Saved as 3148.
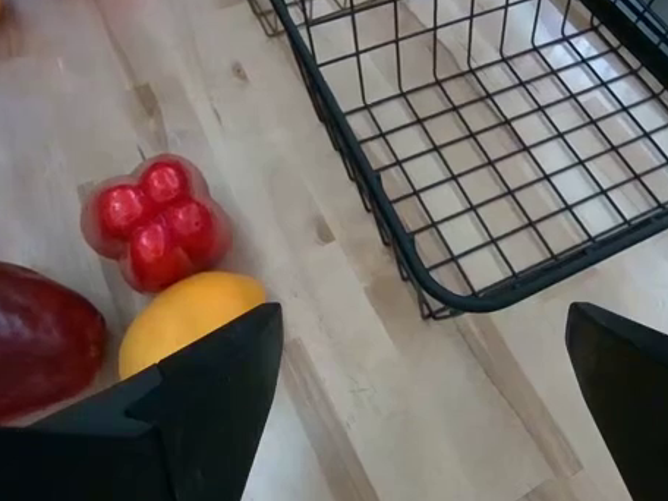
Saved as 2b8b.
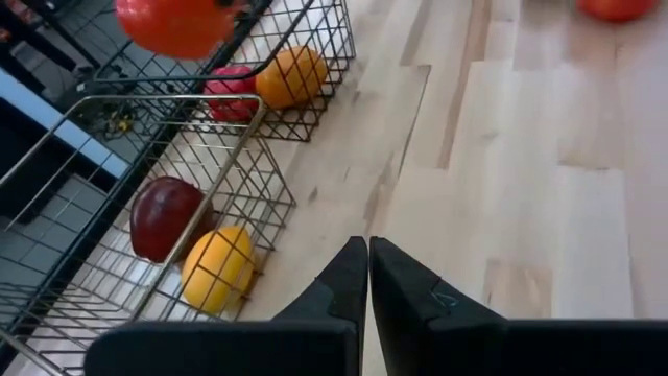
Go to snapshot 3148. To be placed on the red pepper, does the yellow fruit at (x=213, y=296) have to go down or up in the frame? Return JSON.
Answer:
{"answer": "up"}
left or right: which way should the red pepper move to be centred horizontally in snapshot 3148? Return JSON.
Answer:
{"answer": "right"}
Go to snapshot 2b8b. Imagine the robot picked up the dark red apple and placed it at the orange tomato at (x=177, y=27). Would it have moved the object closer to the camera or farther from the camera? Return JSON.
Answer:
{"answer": "closer"}
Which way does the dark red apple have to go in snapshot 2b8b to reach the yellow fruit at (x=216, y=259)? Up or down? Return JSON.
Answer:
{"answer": "down"}
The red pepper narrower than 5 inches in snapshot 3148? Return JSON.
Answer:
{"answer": true}
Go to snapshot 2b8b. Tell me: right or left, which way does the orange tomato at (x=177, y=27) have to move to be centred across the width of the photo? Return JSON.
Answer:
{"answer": "right"}
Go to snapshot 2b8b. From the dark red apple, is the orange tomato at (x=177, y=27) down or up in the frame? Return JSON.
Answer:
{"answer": "up"}
